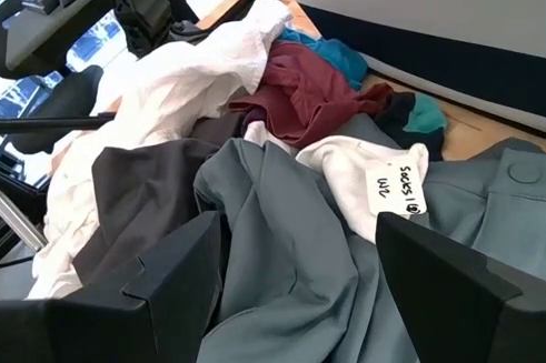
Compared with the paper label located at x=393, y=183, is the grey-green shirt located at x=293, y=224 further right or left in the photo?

left

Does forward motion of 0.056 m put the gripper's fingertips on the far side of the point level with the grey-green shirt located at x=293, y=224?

nope

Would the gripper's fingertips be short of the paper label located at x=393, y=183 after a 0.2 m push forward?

nope

